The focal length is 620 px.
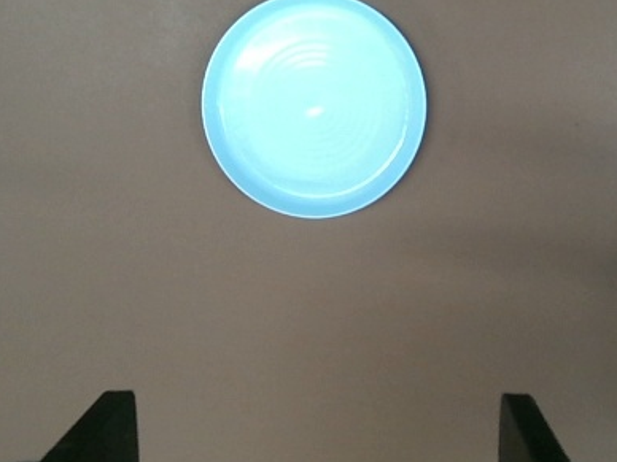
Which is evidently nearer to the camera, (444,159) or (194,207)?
(444,159)

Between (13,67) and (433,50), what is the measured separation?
36.1 cm

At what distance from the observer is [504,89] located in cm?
49.6

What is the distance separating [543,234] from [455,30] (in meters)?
0.19

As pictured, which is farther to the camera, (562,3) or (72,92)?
(72,92)

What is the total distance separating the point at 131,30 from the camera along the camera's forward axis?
1.720ft

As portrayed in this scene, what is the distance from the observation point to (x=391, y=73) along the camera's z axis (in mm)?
495

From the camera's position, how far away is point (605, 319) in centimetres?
53.0

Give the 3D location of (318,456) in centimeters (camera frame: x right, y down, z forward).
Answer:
(1.1, 21.3, 59.6)

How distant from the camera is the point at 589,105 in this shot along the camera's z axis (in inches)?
19.26

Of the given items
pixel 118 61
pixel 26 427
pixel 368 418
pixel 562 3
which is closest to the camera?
pixel 562 3

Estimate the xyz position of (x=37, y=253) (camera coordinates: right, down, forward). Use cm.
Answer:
(-24.6, 1.9, 58.3)

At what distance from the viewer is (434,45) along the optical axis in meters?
0.49

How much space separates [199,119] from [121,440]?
1.360 feet

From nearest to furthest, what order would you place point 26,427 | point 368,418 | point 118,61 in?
point 118,61, point 368,418, point 26,427

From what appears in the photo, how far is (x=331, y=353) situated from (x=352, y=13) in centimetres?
29.9

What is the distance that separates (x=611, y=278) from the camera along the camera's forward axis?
0.52 m

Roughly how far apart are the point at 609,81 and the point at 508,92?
8.4 centimetres

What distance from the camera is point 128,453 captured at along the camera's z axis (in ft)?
0.51

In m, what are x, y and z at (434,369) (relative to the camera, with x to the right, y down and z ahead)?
(0.116, 0.125, 0.561)

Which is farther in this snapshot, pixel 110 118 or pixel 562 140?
pixel 110 118

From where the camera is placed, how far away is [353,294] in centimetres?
55.4

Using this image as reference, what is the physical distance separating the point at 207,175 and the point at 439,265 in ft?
0.72
